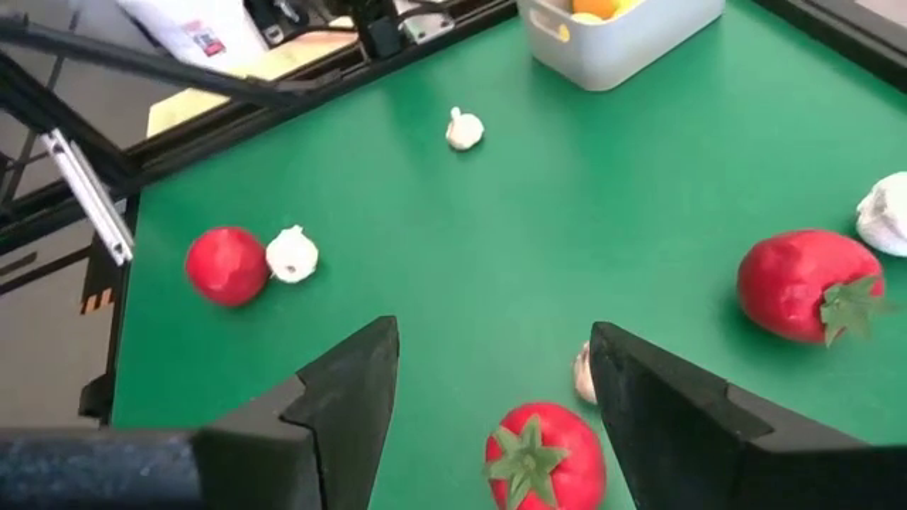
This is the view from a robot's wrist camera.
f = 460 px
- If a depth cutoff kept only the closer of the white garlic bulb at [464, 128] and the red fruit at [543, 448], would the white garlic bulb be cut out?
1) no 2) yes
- 2)
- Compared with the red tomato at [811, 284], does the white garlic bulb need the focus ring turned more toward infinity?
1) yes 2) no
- 1)
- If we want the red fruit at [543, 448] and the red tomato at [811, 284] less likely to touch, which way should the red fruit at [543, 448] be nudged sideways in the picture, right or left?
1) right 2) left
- 2)
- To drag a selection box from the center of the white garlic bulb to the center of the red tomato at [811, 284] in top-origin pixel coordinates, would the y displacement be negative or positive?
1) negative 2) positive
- 2)
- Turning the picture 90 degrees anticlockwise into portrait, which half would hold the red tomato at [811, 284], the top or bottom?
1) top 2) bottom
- 1)
